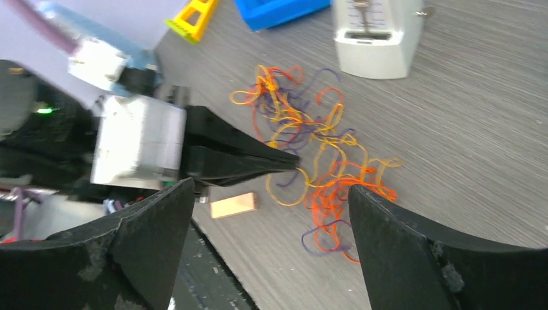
Is it wrong to say the small wooden block at 232,206 isn't to the left of the white metronome?
yes
Would pushing the small wooden block at 232,206 to the left, as seen from the camera, move it toward the white metronome?
no
